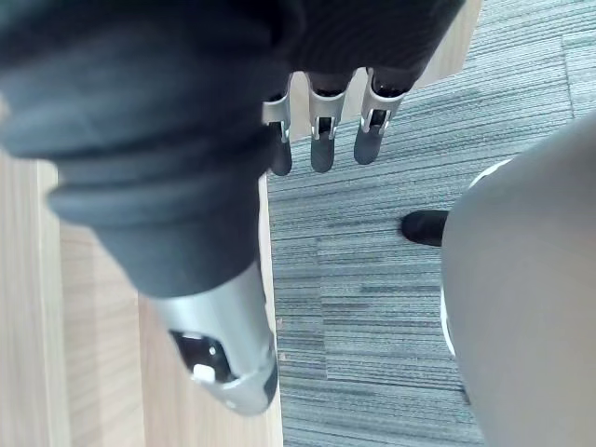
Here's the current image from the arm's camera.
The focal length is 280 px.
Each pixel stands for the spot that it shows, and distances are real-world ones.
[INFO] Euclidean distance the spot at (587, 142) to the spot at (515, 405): 3.8 in
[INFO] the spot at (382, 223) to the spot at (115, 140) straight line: 23.3 in
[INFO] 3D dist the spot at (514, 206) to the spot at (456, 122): 20.9 in
